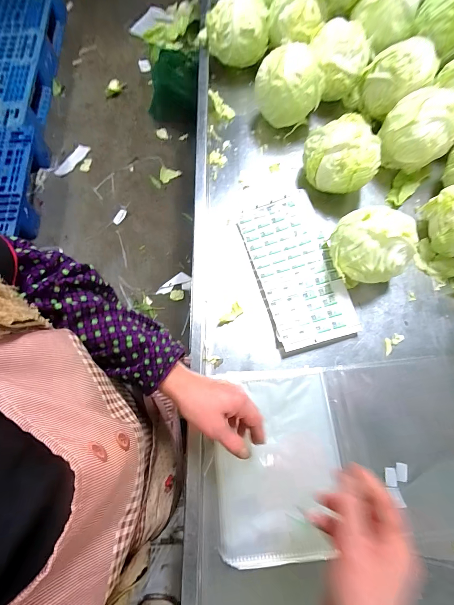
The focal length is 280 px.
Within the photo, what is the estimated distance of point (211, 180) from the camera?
580 mm

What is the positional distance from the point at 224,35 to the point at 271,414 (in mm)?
766

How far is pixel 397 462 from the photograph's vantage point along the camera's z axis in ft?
1.30

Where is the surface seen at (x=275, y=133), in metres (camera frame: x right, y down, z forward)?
(0.100, -0.343, 0.612)

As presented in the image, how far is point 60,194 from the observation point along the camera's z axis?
1.46 m

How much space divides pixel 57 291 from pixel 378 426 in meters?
0.48

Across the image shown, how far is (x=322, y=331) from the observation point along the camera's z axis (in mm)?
451

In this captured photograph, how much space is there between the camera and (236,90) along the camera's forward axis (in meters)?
0.69

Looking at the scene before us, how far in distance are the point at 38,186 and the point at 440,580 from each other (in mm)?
1915

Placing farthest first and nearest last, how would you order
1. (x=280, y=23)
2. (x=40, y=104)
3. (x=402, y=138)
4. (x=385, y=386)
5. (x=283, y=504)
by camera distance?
(x=40, y=104), (x=280, y=23), (x=402, y=138), (x=385, y=386), (x=283, y=504)

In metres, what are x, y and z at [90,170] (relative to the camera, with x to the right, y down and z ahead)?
(-0.691, -0.650, 1.464)

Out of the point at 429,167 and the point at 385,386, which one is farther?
the point at 429,167

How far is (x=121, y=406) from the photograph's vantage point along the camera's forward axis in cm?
26.3

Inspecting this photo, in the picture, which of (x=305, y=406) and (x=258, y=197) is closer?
(x=305, y=406)

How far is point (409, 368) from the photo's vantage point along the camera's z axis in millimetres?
446

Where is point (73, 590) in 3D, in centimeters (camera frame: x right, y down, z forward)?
(-9.8, 18.3, 15.9)

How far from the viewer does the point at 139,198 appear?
148.6cm

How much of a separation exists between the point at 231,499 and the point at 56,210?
1567 mm

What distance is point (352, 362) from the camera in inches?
17.83

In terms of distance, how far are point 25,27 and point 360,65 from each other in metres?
1.90

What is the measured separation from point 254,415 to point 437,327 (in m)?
0.36

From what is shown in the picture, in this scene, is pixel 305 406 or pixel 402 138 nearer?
pixel 305 406

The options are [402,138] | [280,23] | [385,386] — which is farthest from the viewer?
[280,23]
